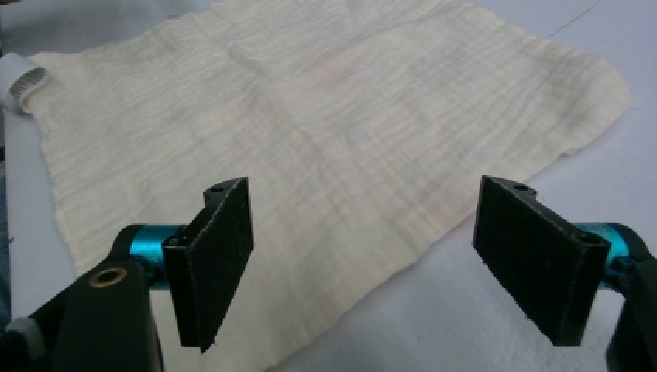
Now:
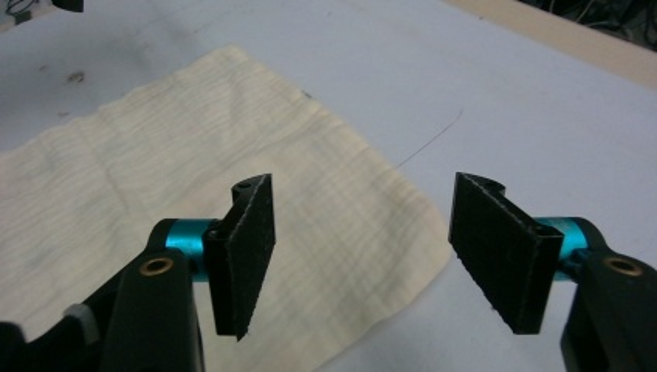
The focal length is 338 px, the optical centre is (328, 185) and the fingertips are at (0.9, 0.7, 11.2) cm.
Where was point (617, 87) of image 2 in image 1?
out of view
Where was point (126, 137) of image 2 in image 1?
[242, 26]
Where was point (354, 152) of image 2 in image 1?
[493, 27]
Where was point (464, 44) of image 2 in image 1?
out of view
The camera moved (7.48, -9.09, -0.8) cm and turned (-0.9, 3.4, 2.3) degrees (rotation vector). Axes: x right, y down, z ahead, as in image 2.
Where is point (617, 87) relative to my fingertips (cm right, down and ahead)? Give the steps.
Match in image 1: out of view, so can't triangulate
Estimated depth ≈ 24.5 cm
Right of the camera ≈ 21.2 cm
Down from the camera ≈ -7.2 cm
Offset = (right, down, depth) − fingertips = (21.2, -7.2, 24.5) − (0.9, 0.7, 11.2) = (20.3, -7.9, 13.3) cm
Between the fingers? no
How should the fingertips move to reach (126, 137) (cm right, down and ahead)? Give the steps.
Match in image 1: (242, 26)
Lens distortion: small
With the camera's turn undone = (242, 26) rotated by (0.9, -3.4, -2.3) degrees = (213, 21)
Parallax in y = 21 − 137 = -116 px
Pixels from centre = 21 − 185 = -164 px
Depth = (focal length × move down − pixels from centre × move ahead) ÷ parallax = (338 × (-9.09) − (-164) × (-0.8)) ÷ (-116) = (-3072.42 − 131.2) ÷ (-116) = -3203.62 ÷ (-116) = 27.6 cm
Right of the camera = (x − centre x) × depth ÷ focal length = (126 − 328) × 27.6 ÷ 338 = -16.5 cm
Down from the camera = (y − centre y) × depth ÷ focal length = (137 − 185) × 27.6 ÷ 338 = -3.9 cm
Offset = (right, down, depth) − fingertips = (-16.5, -3.9, 27.6) − (0.9, 0.7, 11.2) = (-17.4, -4.6, 16.4) cm
Between the fingers? no
